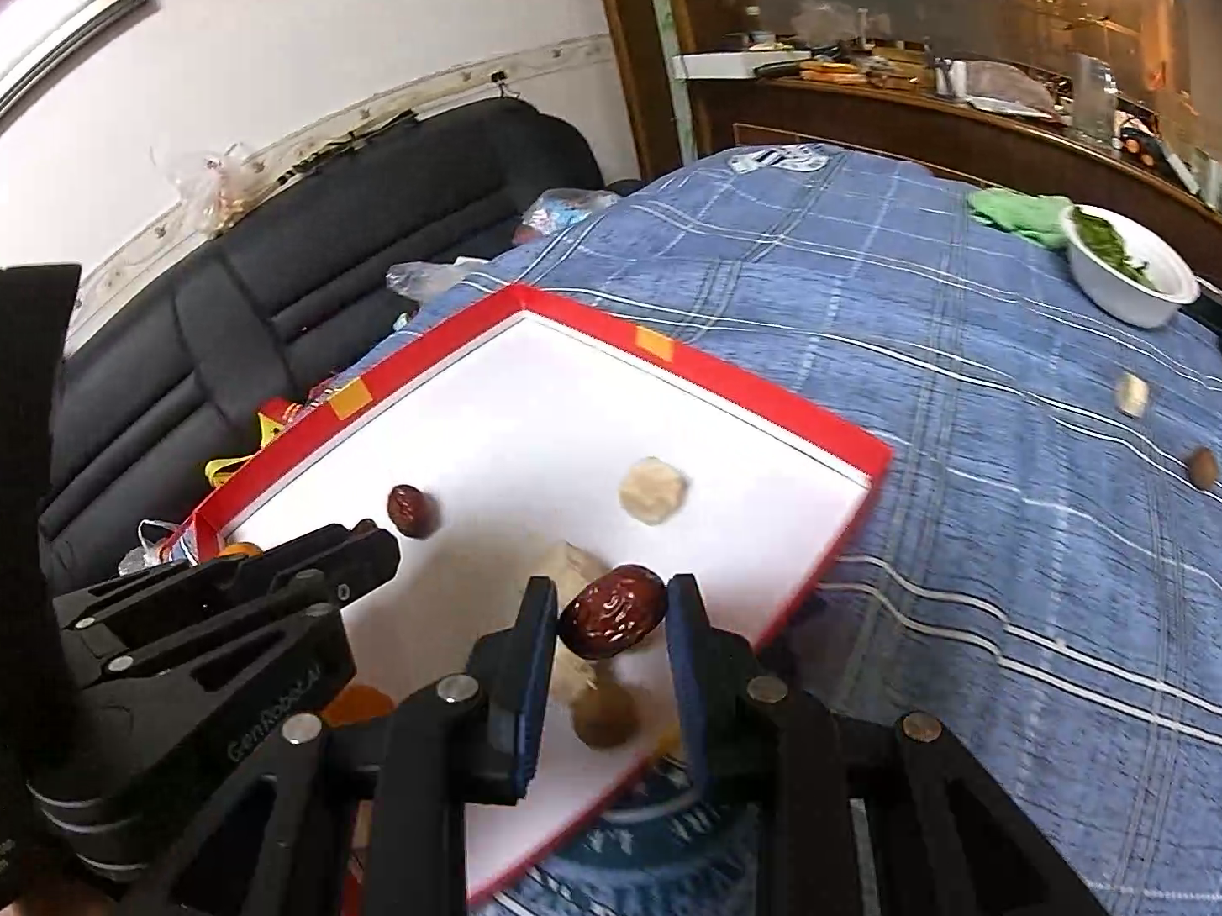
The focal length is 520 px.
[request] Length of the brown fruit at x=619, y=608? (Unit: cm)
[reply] It measures roughly 2.7cm.
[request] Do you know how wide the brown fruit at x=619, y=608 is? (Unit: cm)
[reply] The brown fruit at x=619, y=608: about 1.8cm.
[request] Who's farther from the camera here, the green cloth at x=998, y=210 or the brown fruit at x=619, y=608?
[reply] It's the green cloth.
